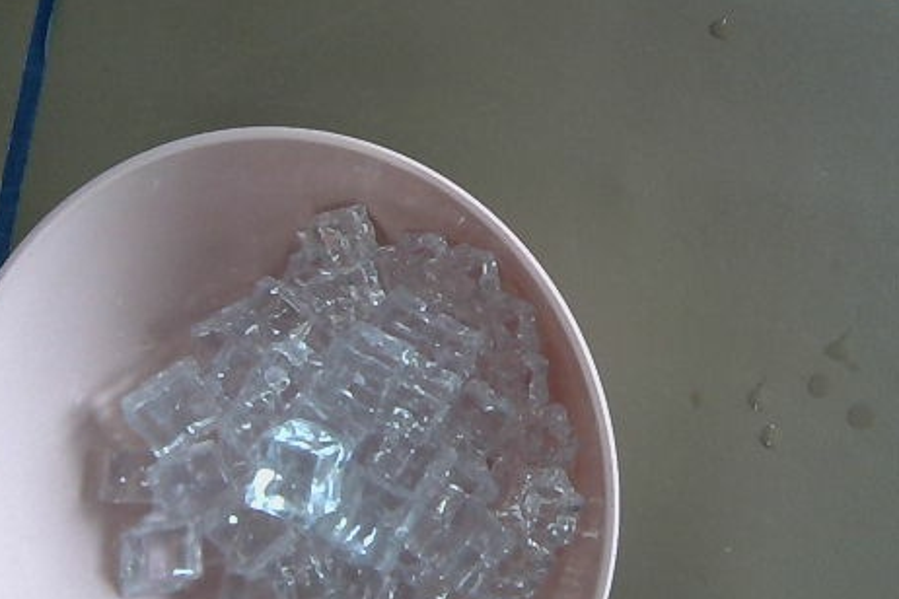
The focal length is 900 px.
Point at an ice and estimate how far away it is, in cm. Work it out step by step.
Pixel: (160, 551)
Edge pixels: (119, 556), (201, 556)
Size in the image = 201 - 119 = 82 px
Actual size ≈ 2.8 cm
Depth = focal length × actual size / size in the image = 900 × 2.8 / 82 = 30.7 cm
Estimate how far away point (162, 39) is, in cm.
36.5
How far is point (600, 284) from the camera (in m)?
0.336
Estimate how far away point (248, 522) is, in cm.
30.6
